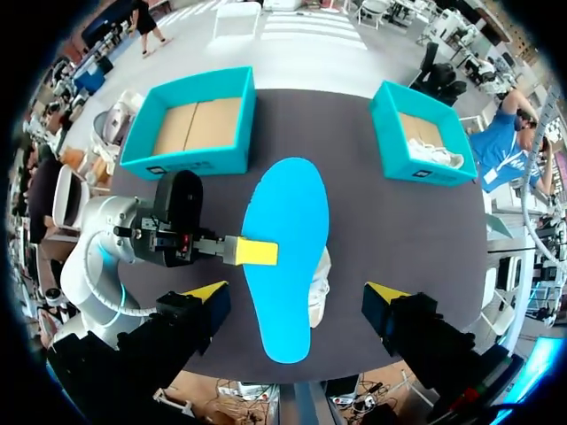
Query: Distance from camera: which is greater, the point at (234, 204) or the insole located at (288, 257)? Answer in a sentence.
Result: Between the point at (234, 204) and the insole located at (288, 257), the object deeper in the scene is the point at (234, 204).
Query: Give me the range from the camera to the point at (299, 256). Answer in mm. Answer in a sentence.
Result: The point at (299, 256) appears at a camera distance of 182 mm.
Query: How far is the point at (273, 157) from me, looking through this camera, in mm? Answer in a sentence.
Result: The estimated depth of the point at (273, 157) from the camera is 502 mm.
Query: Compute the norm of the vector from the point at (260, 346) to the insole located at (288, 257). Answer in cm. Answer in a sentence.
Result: The 3D distance between the point at (260, 346) and the insole located at (288, 257) comes to 42 cm.
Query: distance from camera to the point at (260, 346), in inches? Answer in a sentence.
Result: From the viewpoint of this photo, the point at (260, 346) is 17 in away.
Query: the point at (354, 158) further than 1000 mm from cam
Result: no
